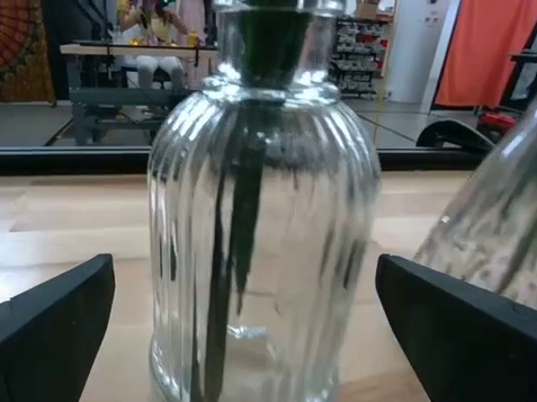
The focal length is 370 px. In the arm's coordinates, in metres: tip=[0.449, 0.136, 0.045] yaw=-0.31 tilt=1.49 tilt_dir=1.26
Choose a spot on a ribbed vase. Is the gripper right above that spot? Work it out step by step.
Ribbed vase: at (262, 214)
Going straight down, the gripper lands at: (248, 269)
Offset right in the image ≈ -0.002 m
Offset up in the image ≈ -0.019 m (measured parallel to the ground, though from here the point appears above the landing spot)
Image right, in the arm's axes = (cos(yaw), sin(yaw)) = (cos(-0.31), sin(-0.31)) = (0.952, -0.305)
Image up, in the arm's axes = (-sin(yaw), cos(yaw)) = (0.305, 0.952)
Move = offset right × image right + offset up × image up = -0.002 × (0.952, -0.305) + (-0.019) × (0.305, 0.952) = (-0.008, -0.017) m
Goal = tip + move = (0.449, 0.136) + (-0.008, -0.017) = (0.441, 0.119) m
Distance to move = √((-0.008)² + (-0.017)²) = 0.019 m
Lined up (within 0.02 m)? 0.019 < 0.02, so yes
